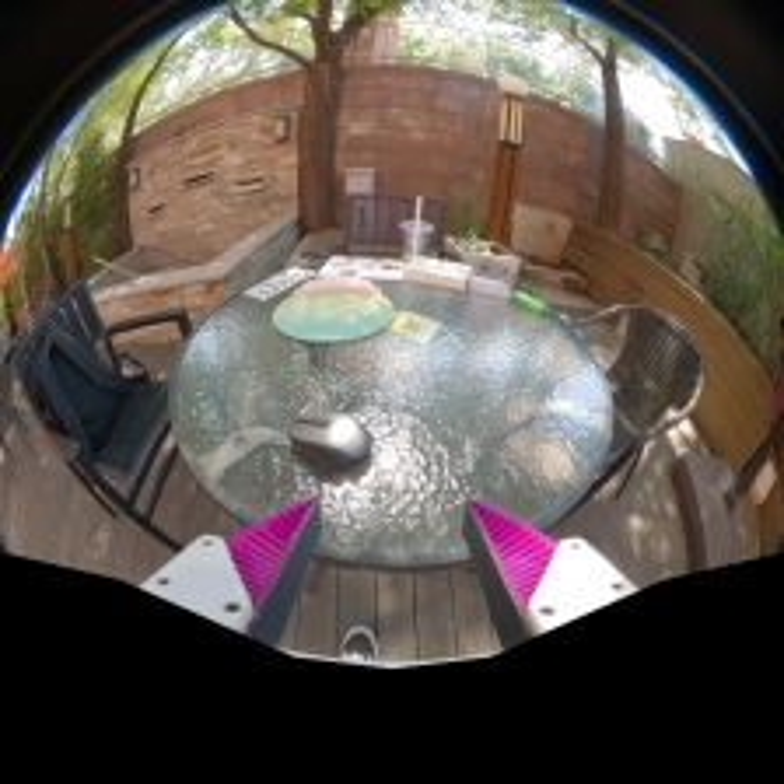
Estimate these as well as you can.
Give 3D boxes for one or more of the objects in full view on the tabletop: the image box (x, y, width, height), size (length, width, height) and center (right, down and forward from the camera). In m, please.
gray computer mouse: [287, 410, 84, 70], [0.087, 0.050, 0.035], [-0.067, 0.054, 0.315] m

